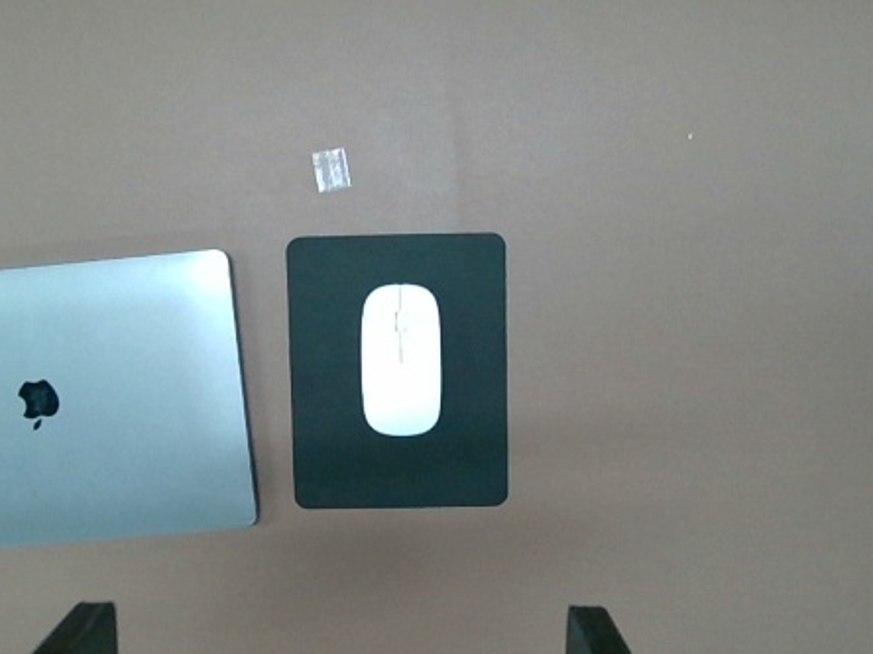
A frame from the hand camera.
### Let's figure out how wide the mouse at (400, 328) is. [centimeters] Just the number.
5.8

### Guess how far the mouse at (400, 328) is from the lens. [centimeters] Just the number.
56.5

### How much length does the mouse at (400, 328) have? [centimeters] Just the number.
11.3

